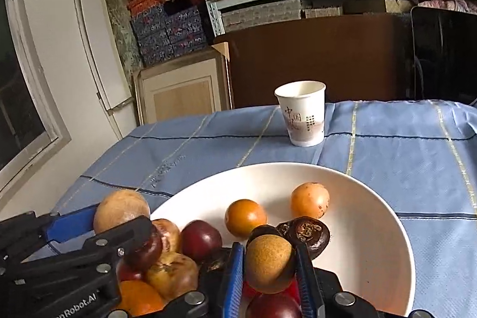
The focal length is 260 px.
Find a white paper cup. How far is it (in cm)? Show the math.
Position in the image: (302, 112)
Endpoints: (282, 113), (325, 113)
Apparent span = 325 - 282 = 43 px
Physical span: about 6.1 cm
Distance from the camera = focal length * physical span / apparent span = 260 * 6.1 / 43 = 36.9 cm
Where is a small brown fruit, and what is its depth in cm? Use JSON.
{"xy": [269, 264], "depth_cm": 11.2}
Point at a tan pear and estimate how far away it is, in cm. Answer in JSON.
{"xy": [121, 210], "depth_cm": 15.4}
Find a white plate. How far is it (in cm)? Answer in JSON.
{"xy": [377, 210], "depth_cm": 21.2}
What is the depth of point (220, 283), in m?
0.090
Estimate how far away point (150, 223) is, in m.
0.157
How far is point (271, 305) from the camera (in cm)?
15.0
